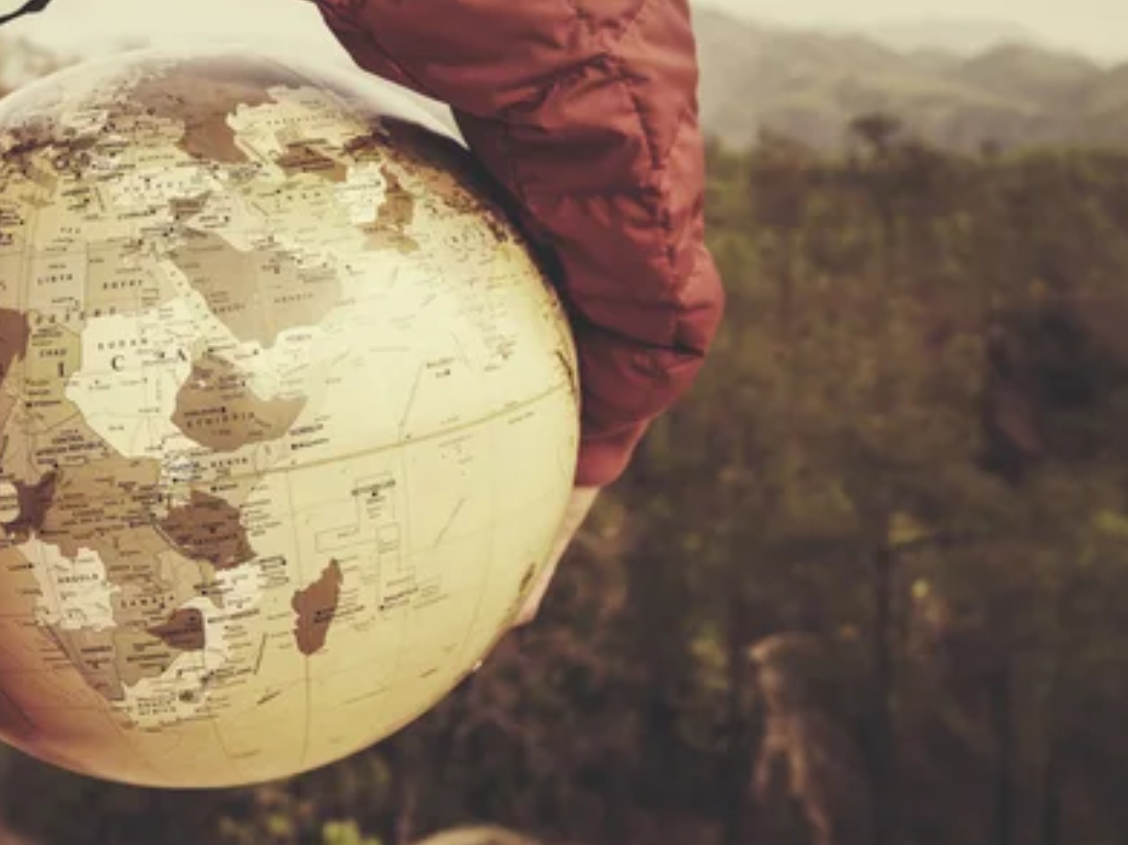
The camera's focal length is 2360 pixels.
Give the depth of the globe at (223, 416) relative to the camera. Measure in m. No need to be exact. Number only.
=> 0.95
